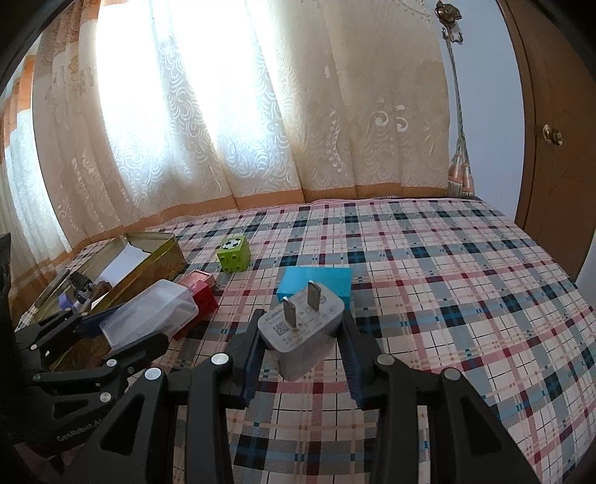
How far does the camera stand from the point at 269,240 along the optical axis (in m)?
0.342

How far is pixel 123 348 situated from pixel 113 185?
54.9cm

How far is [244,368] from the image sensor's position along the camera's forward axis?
0.233 ft

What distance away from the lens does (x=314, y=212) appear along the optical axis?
0.401 meters

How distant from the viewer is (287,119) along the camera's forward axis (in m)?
0.358

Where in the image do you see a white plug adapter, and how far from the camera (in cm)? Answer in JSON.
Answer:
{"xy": [301, 335], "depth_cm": 9.0}

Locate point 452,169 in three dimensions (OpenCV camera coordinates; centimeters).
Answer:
(33.0, -19.0, 39.2)

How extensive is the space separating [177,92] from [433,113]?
0.479 metres

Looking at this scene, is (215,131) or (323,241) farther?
(215,131)

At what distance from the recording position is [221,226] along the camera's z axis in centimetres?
42.1

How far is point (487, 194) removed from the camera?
0.429 metres

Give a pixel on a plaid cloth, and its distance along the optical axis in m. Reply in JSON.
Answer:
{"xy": [465, 279], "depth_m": 0.206}

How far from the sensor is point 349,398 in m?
0.135

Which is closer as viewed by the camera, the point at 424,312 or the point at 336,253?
the point at 424,312

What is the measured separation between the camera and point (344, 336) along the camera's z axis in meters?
0.095

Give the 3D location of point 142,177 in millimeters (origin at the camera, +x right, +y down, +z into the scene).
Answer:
(-377, -188, 426)

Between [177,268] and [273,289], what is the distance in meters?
0.160

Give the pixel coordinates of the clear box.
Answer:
(148,317)

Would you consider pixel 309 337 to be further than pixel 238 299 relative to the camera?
No

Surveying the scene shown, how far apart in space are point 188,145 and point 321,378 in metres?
0.451
